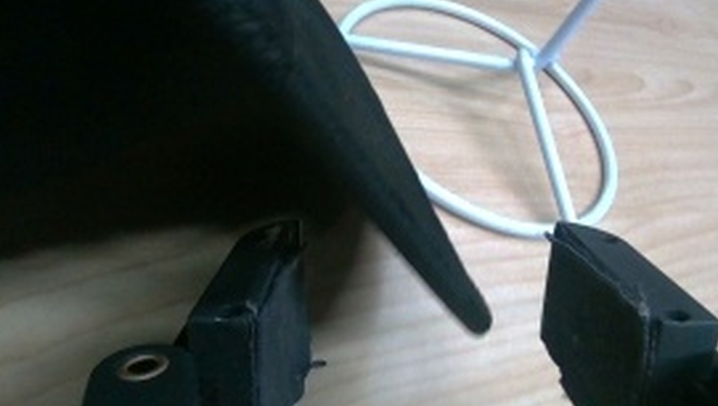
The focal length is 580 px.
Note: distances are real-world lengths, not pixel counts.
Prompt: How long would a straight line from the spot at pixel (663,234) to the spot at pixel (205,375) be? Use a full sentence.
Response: Measured in 3D, the distance from the spot at pixel (663,234) to the spot at pixel (205,375) is 23.3 centimeters.

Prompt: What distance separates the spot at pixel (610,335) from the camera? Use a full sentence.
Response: The camera is separated from the spot at pixel (610,335) by 8.0 centimeters.

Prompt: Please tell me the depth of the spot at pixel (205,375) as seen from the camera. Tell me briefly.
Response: The spot at pixel (205,375) sits 7.4 centimeters from the camera.

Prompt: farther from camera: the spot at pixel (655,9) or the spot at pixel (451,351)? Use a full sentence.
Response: Comparing how far the spot at pixel (655,9) and the spot at pixel (451,351) are from the camera, the farther is the spot at pixel (655,9).

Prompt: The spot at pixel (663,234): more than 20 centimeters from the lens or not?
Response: Yes

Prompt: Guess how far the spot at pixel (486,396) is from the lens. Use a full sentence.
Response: The distance from the camera to the spot at pixel (486,396) is 16.6 centimeters.

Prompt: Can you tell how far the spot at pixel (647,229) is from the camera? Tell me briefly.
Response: The spot at pixel (647,229) sits 24.7 centimeters from the camera.

